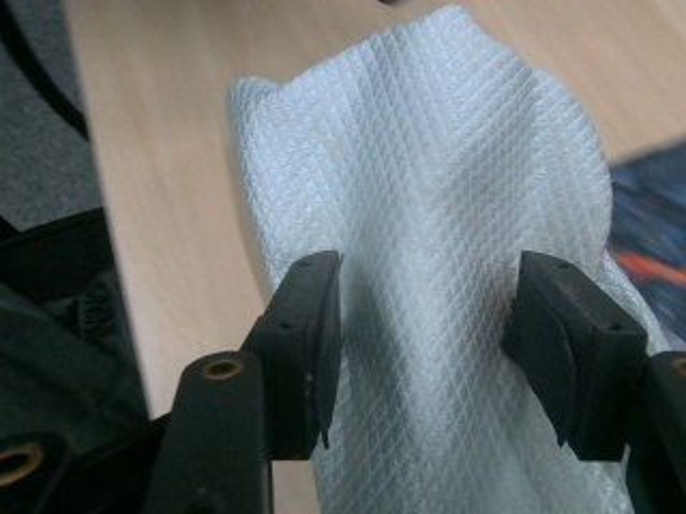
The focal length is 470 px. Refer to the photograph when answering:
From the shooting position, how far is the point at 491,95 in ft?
0.303

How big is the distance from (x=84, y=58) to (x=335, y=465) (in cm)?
15.9

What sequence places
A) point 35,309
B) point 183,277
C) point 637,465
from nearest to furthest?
point 637,465 < point 183,277 < point 35,309

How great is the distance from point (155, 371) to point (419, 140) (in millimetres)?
88

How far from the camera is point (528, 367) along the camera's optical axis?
8.0 centimetres

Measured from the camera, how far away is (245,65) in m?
0.158

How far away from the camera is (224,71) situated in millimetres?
158

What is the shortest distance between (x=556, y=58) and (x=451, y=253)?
9.9 cm

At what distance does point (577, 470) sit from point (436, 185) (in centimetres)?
6.0

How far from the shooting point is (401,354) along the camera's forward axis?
84mm

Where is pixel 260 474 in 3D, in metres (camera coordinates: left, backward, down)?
(0.008, -0.048, 0.022)

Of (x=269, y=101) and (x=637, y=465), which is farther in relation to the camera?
(x=269, y=101)

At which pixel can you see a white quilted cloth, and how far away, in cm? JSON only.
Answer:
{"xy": [436, 161], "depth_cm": 8.9}

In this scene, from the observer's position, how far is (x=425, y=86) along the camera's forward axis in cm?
9.4

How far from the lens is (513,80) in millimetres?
94

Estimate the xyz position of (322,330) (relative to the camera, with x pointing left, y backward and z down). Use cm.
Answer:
(0.3, -7.3, 1.1)

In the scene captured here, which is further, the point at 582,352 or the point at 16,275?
the point at 16,275

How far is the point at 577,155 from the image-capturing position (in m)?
0.098
